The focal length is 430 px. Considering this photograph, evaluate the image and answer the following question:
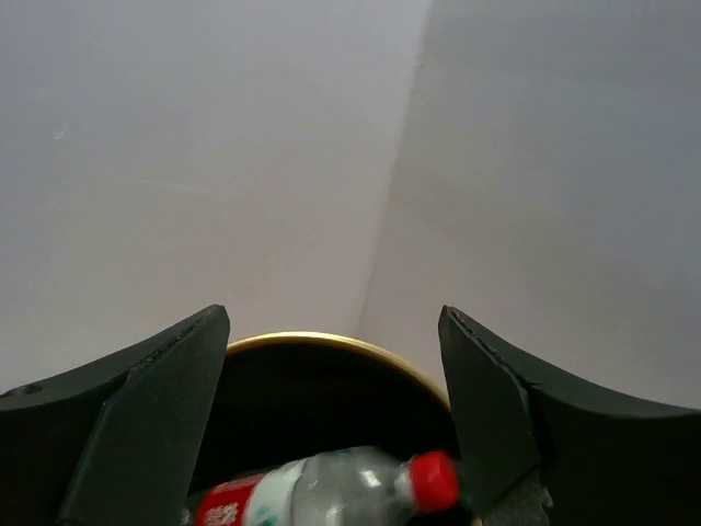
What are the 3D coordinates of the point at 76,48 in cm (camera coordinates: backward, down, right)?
(-41.9, -21.8, -27.2)

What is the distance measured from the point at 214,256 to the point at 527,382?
53.9 cm

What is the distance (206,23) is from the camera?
45.5 centimetres

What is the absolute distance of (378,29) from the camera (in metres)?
0.534

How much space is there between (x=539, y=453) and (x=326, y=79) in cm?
54.2

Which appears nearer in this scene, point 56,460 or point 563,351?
point 56,460

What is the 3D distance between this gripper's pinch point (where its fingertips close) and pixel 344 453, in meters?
0.248

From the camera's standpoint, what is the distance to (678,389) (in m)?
0.320

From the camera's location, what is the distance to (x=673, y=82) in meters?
0.319

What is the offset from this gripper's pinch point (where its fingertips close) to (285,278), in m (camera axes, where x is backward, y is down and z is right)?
(-0.489, -0.003, -0.091)

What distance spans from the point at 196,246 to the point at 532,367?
525mm

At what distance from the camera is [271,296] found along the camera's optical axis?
2.102 ft

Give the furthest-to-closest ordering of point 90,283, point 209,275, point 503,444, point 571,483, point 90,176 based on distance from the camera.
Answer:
1. point 209,275
2. point 90,283
3. point 90,176
4. point 503,444
5. point 571,483

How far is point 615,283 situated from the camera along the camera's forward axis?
0.361 meters

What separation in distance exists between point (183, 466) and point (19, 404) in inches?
2.08

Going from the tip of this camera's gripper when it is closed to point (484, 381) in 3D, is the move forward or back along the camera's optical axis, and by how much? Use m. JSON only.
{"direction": "back", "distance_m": 0.053}

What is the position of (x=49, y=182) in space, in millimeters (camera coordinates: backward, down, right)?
(-457, -94, -325)

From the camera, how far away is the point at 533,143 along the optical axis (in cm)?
42.9

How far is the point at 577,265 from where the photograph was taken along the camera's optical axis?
0.391 m

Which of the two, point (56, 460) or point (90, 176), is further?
point (90, 176)

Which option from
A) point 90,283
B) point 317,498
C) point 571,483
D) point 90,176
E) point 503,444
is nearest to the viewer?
point 571,483

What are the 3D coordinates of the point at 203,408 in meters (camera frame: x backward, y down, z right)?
(-0.121, 0.039, -0.042)

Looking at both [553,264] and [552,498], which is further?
[553,264]

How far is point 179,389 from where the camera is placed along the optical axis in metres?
0.104

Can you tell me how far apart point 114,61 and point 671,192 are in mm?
524

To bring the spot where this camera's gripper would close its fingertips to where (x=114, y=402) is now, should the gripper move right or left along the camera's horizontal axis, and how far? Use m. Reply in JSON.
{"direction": "left", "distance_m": 0.036}

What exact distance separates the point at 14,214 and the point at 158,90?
0.669 feet
